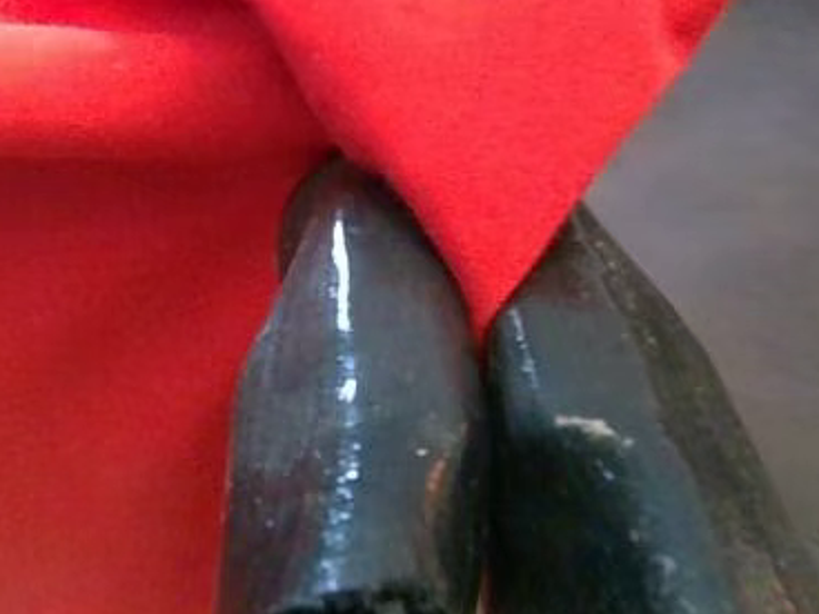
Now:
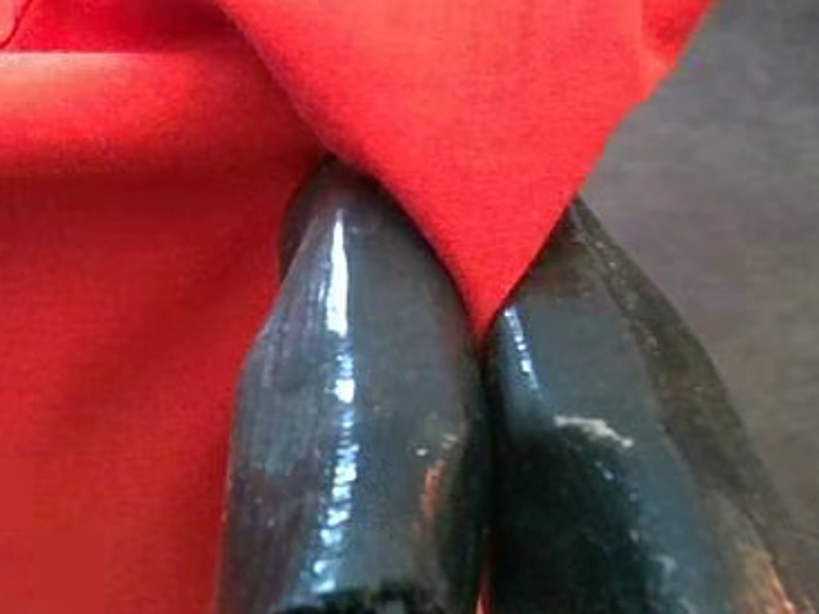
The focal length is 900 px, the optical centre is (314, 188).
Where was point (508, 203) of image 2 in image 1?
moved
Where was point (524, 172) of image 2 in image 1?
moved
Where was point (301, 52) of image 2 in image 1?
moved
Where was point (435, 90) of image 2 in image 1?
moved
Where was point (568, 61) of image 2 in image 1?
moved
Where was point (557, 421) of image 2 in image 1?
on the gripper
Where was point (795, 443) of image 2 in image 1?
out of view
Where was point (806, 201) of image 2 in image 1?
out of view
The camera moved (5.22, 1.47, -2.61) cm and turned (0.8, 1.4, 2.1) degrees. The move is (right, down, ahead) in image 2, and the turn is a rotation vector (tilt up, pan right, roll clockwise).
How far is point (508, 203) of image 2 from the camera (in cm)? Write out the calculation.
Same point in image 1: it moved, so can't triangulate
Depth ≈ 6.4 cm
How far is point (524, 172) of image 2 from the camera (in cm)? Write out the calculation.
Same point in image 1: it moved, so can't triangulate
Depth ≈ 6.4 cm
